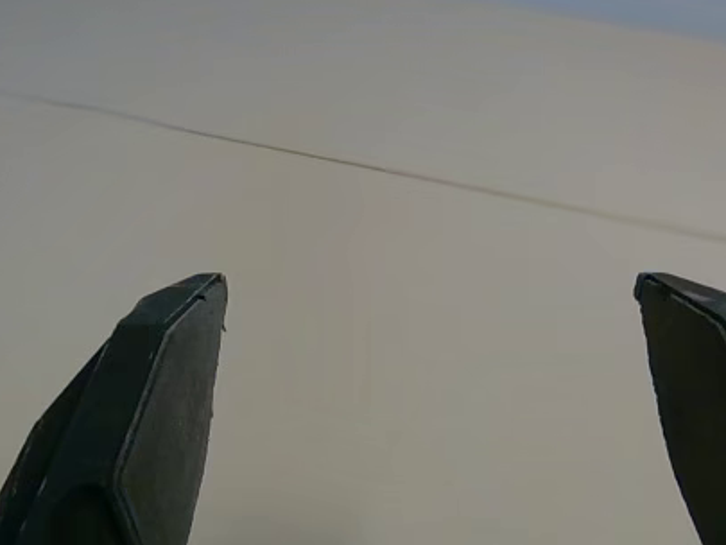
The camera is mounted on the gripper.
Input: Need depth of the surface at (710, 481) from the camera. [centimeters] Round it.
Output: 10
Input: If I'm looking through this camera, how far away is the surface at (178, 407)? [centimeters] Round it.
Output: 10
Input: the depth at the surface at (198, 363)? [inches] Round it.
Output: 4
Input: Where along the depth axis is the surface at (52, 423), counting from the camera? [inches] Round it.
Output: 3
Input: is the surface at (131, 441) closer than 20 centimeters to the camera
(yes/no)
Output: Yes.
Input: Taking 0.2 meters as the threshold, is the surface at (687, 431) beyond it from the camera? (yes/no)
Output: No.
